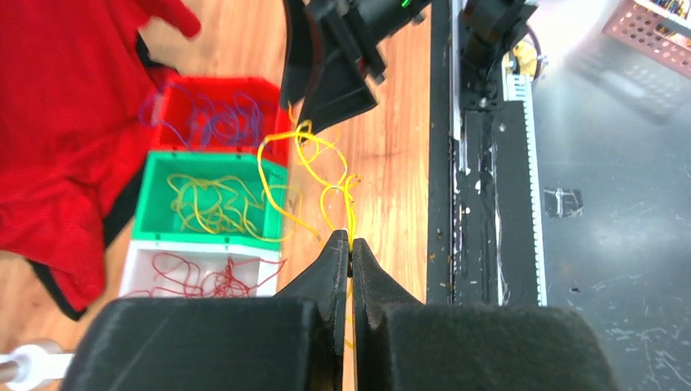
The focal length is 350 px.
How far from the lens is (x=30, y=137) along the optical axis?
1.545 ft

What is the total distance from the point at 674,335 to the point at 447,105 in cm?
45.1

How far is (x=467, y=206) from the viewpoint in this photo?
0.528m

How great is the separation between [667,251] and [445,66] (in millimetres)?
435

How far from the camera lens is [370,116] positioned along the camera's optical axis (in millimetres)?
571

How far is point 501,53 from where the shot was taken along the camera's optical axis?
21.25 inches

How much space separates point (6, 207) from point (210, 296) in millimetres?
286

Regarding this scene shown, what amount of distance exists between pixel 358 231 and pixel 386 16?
1.013 feet

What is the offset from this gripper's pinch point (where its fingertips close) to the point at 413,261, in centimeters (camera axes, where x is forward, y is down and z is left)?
(35.7, 7.1, -9.0)

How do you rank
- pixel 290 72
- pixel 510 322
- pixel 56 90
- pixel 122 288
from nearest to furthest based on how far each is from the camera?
pixel 510 322 < pixel 290 72 < pixel 122 288 < pixel 56 90

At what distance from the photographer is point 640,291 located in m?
0.487

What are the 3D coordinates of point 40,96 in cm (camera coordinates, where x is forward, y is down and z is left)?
(44.6, -13.2, 40.0)

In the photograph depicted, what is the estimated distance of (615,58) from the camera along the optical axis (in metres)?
0.596

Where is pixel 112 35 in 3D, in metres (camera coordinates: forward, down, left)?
(0.427, -0.201, 0.295)

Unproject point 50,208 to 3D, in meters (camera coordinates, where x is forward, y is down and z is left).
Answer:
(0.478, 0.014, 0.414)

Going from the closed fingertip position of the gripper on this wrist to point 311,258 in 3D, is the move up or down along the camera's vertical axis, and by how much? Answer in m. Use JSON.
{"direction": "down", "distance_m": 0.067}

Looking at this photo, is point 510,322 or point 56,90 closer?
point 510,322

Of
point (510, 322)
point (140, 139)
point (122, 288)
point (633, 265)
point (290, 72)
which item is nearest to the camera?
point (510, 322)

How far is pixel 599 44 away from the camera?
0.604 metres

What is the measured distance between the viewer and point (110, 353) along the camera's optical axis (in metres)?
0.031

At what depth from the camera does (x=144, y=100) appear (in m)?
0.513

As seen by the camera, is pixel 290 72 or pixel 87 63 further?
pixel 87 63

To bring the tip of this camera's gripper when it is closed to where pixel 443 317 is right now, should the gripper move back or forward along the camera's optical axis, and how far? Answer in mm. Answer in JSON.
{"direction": "back", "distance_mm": 115}

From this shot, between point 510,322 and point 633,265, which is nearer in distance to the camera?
point 510,322

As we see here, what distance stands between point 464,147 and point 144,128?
50.4 centimetres

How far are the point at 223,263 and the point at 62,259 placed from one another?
20.8 centimetres

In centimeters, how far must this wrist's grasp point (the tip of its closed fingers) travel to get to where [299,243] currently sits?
37.6
